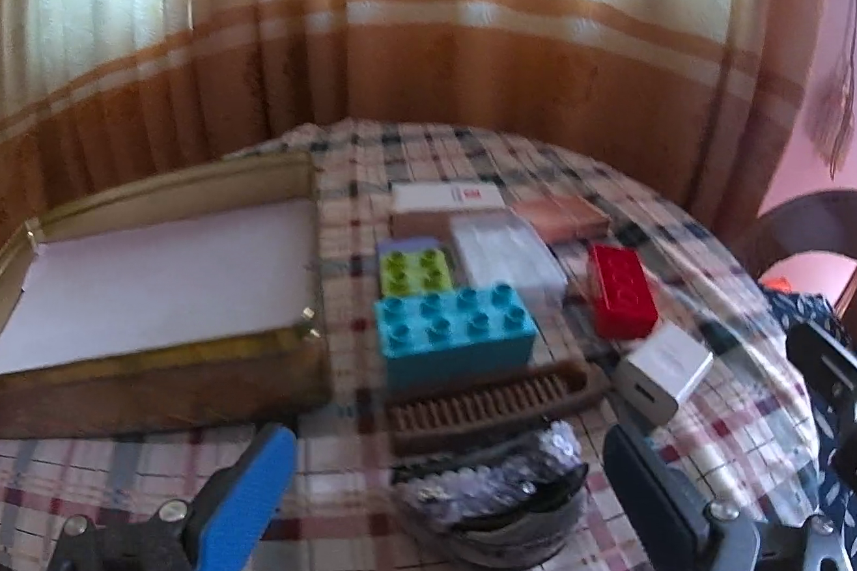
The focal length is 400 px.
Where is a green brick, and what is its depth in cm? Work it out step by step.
Pixel: (415, 269)
Opposite edges: (379, 275), (449, 270)
Size in the image = sqrt((449 - 379)^2 + (275 - 270)^2) = 70 px
True size ≈ 3.2 cm
Distance = focal length * true size / size in the image = 400 * 3.2 / 70 = 18.3 cm
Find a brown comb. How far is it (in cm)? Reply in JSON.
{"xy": [493, 406], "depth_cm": 16.3}
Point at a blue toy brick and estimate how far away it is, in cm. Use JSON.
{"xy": [454, 328], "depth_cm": 15.9}
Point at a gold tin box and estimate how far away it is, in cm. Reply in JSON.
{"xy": [135, 289], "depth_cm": 20.6}
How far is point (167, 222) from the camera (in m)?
0.261
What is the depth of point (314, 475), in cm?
14.6
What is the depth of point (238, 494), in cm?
7.3
